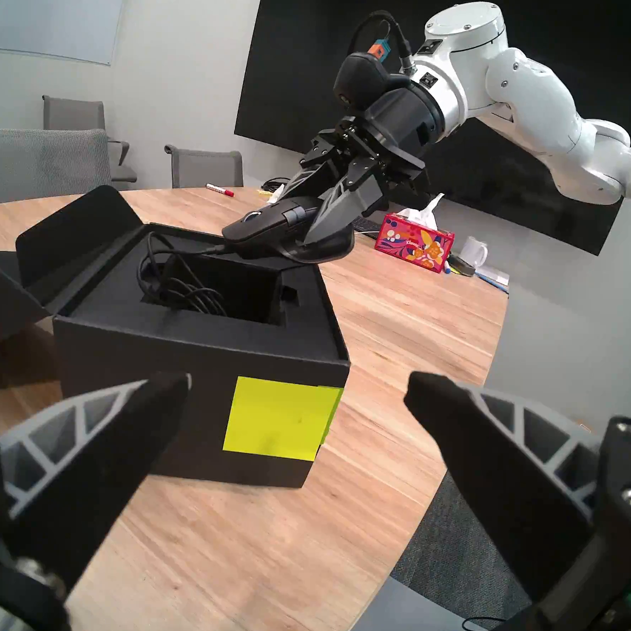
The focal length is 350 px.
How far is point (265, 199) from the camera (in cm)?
142.7
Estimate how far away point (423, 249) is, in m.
1.09
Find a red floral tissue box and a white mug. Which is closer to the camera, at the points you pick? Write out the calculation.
Red floral tissue box: at (413, 242), depth: about 109.8 cm
White mug: at (475, 250), depth: about 124.2 cm
Compare the depths: 109.8 < 124.2
Closer to the camera: red floral tissue box
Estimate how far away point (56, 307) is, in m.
0.22
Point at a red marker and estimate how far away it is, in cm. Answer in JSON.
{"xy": [221, 190], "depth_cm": 134.6}
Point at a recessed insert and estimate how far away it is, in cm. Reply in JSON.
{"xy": [253, 290], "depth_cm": 40.1}
